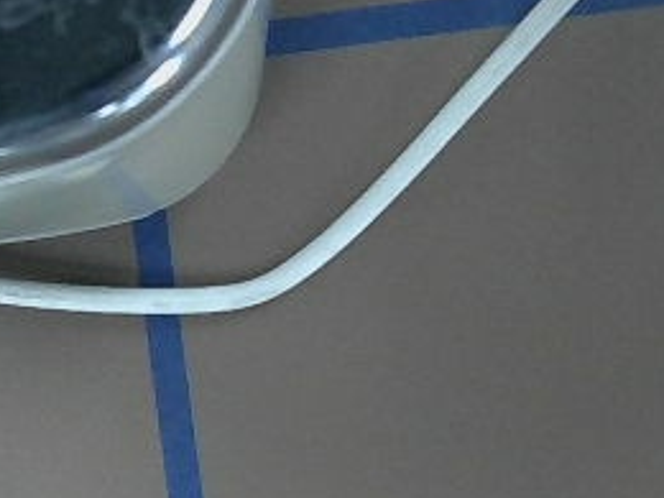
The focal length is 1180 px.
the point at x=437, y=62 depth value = 34 centimeters
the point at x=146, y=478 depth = 34 centimeters
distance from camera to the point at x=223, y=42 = 19 centimeters
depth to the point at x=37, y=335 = 33 centimeters
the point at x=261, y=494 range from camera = 34 centimeters
